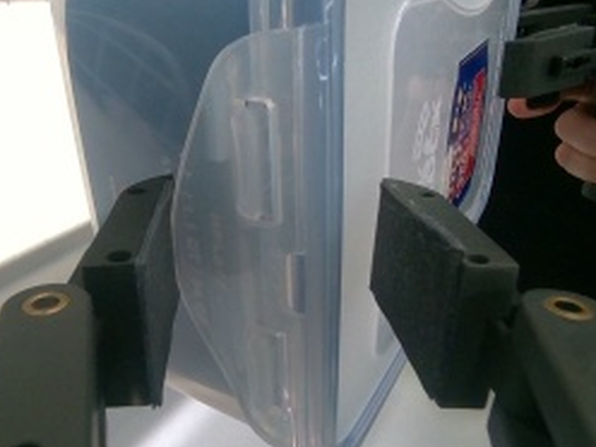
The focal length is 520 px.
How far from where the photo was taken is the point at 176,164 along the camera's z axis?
143 mm

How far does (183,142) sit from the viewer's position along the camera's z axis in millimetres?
139

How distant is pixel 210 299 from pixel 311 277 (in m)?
0.036

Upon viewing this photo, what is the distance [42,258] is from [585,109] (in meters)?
0.366

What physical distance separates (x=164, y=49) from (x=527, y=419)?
0.359 feet

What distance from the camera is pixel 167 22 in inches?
4.87

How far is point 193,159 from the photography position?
0.421ft

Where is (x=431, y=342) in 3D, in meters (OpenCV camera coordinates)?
(0.023, 0.021, 0.094)

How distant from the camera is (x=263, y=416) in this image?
0.528ft

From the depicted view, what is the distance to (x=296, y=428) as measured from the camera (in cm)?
15.7

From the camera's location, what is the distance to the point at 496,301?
0.086 meters

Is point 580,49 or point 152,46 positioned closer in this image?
point 152,46

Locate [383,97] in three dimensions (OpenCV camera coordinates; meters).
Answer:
(0.024, -0.036, 0.153)

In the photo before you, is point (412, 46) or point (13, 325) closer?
point (13, 325)

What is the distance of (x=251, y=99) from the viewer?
0.116 meters

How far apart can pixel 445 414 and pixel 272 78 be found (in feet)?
1.430

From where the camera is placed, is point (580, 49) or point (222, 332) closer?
point (222, 332)

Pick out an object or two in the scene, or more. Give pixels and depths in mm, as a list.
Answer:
- container [308,126]: 112 mm
